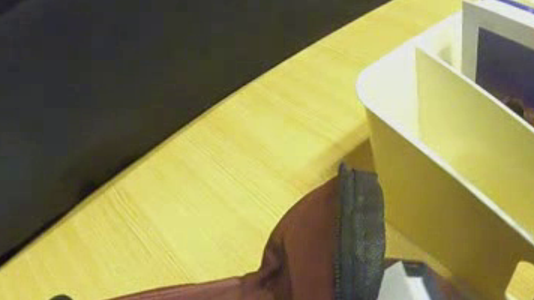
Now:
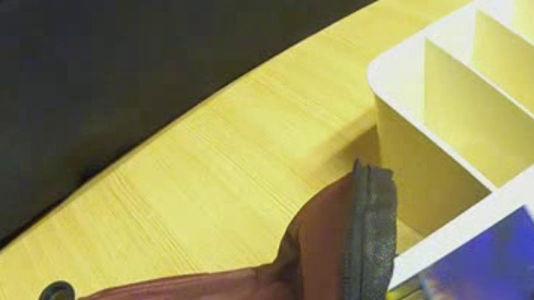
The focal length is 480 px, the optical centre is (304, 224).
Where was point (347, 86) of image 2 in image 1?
[342, 96]
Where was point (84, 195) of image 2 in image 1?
[85, 209]
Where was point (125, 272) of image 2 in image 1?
[122, 284]
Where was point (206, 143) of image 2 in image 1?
[204, 155]
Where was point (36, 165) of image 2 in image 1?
[36, 180]
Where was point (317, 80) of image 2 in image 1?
[314, 90]
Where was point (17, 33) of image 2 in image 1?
[11, 51]
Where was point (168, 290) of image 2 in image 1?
out of view
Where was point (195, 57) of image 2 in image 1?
[191, 70]
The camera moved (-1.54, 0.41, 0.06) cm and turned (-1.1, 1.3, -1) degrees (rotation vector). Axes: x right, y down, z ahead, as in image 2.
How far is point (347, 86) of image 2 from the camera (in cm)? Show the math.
Match in image 1: (342, 96)
Lens distortion: too large to triangulate
Estimated depth ~ 64.0 cm
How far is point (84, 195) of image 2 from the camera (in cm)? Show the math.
Match in image 1: (85, 209)
Lens distortion: too large to triangulate
Estimated depth ~ 59.9 cm
